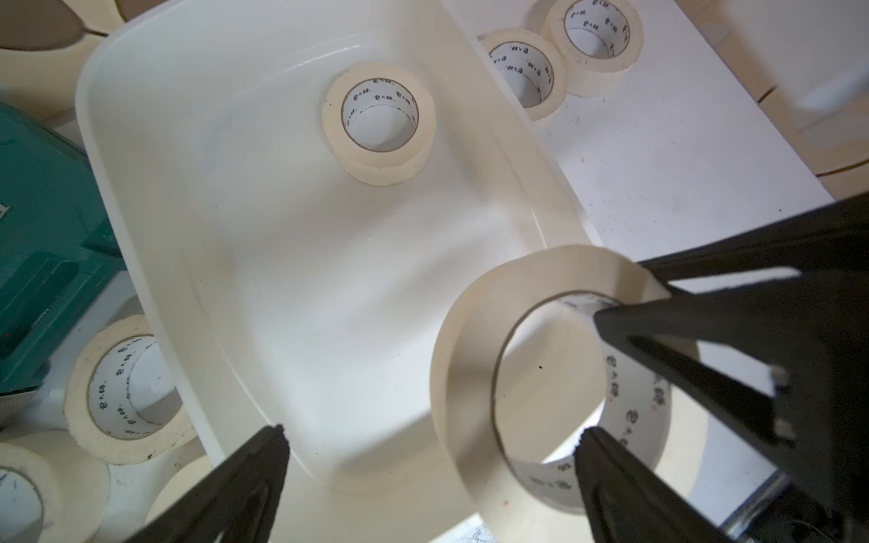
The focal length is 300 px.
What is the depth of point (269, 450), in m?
0.086
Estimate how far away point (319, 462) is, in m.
0.280
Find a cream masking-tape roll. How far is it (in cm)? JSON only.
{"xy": [378, 106], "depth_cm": 35.5}
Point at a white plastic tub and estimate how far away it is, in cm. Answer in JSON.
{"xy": [300, 274], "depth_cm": 31.5}
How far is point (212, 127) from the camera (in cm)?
33.5
